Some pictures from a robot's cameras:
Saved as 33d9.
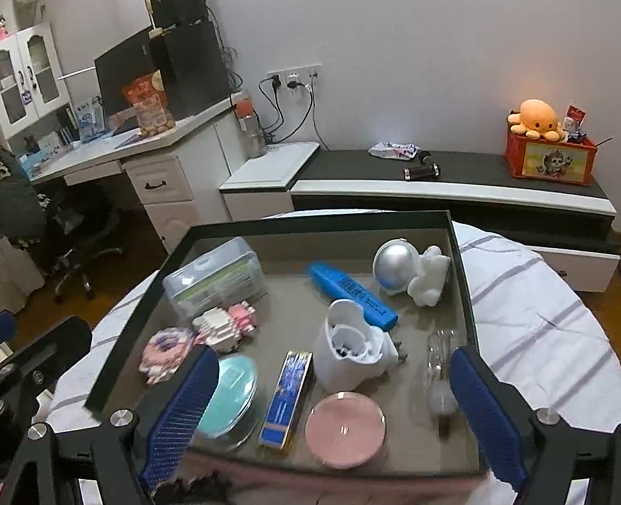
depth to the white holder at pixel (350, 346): 8.5 in
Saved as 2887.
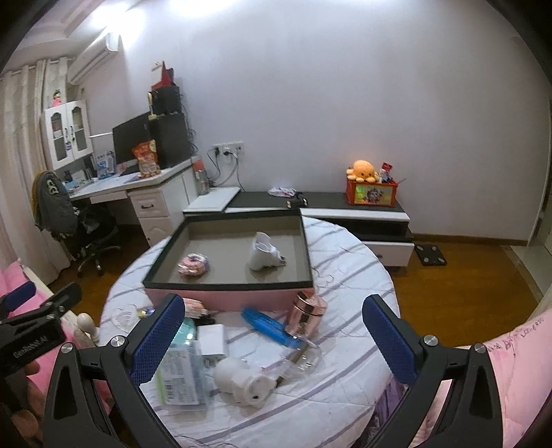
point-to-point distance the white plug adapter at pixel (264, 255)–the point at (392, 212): 44.7 in
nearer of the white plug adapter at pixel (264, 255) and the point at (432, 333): the white plug adapter at pixel (264, 255)
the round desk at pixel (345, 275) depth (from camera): 14.2 in
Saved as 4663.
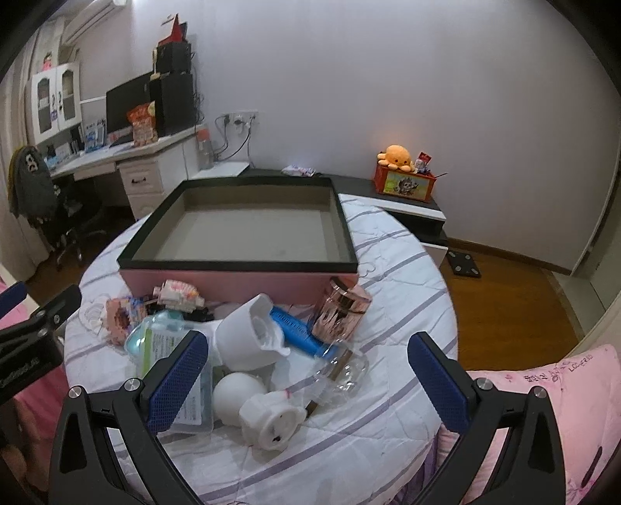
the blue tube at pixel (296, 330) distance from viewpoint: 8.9 in
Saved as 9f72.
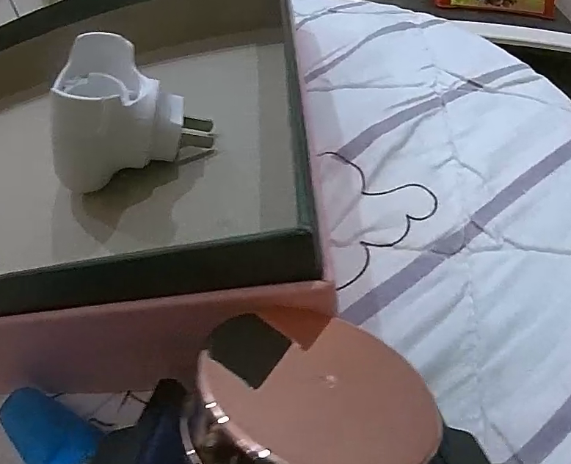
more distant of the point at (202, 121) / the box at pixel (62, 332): the point at (202, 121)
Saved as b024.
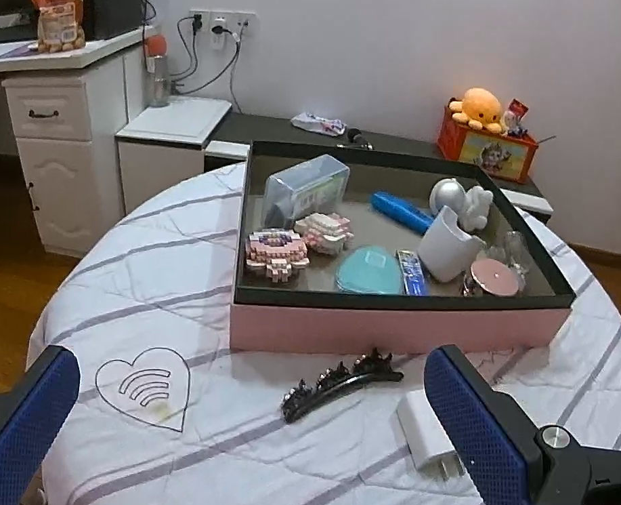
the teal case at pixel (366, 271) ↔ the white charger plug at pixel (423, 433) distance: 5.2 in
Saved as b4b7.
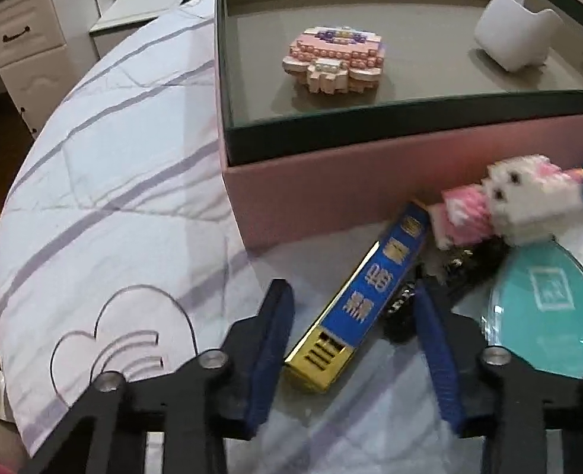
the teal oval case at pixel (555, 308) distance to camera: 3.7 in
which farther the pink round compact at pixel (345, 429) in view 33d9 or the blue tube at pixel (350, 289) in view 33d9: the blue tube
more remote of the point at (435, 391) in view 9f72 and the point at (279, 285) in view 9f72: the point at (435, 391) in view 9f72
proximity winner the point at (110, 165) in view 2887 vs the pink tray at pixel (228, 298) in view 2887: the pink tray at pixel (228, 298) in view 2887
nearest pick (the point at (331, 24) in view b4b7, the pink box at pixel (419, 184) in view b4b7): the pink box at pixel (419, 184) in view b4b7
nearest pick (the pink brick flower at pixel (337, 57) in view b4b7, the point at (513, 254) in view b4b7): the point at (513, 254) in view b4b7
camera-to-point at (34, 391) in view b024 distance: 3.0 in
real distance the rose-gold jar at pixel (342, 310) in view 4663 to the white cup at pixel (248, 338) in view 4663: 3.4 in
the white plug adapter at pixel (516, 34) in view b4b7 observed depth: 6.7 in
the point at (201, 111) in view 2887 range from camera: 51.9 in
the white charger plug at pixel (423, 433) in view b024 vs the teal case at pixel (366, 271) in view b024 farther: the teal case
